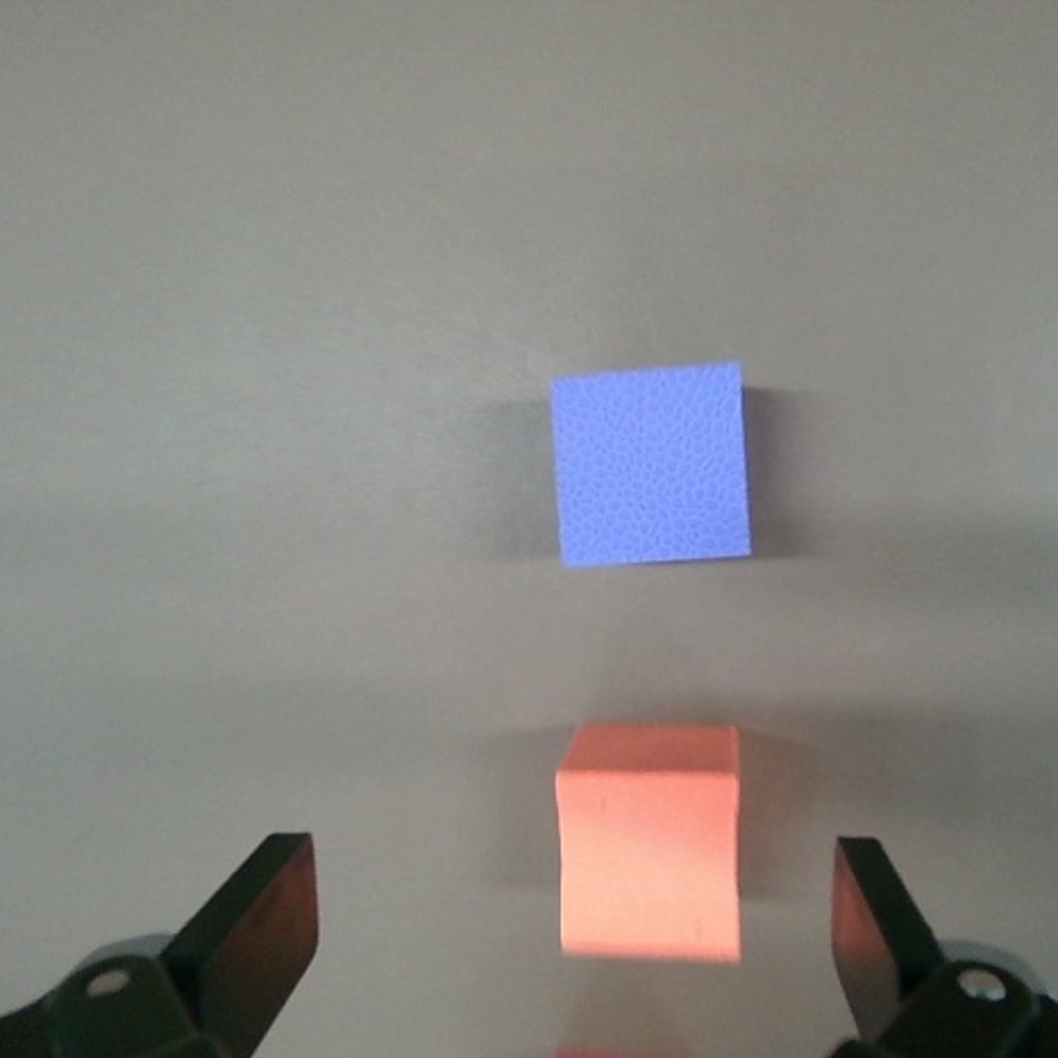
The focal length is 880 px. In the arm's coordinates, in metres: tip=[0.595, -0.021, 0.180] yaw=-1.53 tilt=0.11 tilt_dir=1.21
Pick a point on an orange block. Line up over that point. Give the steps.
Orange block: pixel (650, 843)
Going straight down, the gripper lands at: (649, 692)
Gap right in the image ≈ 0.004 m
Gap up in the image ≈ -0.039 m
Image right, in the arm's axes = (cos(yaw), sin(yaw)) = (cos(-1.53), sin(-1.53)) = (0.041, -0.999)
Image up, in the arm's axes = (-sin(yaw), cos(yaw)) = (0.999, 0.041)
Move = gap right * image right + gap up * image up = 0.004 * (0.041, -0.999) + (-0.039) * (0.999, 0.041) = (-0.039, -0.006) m
Target = tip + move = (0.595, -0.021) + (-0.039, -0.006) = (0.556, -0.027) m
Distance to move = sqrt((-0.039)^2 + (-0.006)^2) = 0.039 m
Lined up already (within 0.02 m)? 0.039 >= 0.02, so no
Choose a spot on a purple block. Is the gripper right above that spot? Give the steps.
Purple block: pixel (652, 464)
Going straight down, the gripper lands at: (649, 692)
Gap right in the image ≈ 0.007 m
Gap up in the image ≈ 0.085 m
Image right, in the arm's axes = (cos(yaw), sin(yaw)) = (cos(-1.53), sin(-1.53)) = (0.041, -0.999)
Image up, in the arm's axes = (-sin(yaw), cos(yaw)) = (0.999, 0.041)
Move = gap right * image right + gap up * image up = 0.007 * (0.041, -0.999) + 0.085 * (0.999, 0.041) = (0.085, -0.004) m
Target = tip + move = (0.595, -0.021) + (0.085, -0.004) = (0.680, -0.025) m
Distance to move = sqrt(0.085^2 + (-0.004)^2) = 0.085 m
Lined up (within 0.02 m)? 0.085 >= 0.02, so no
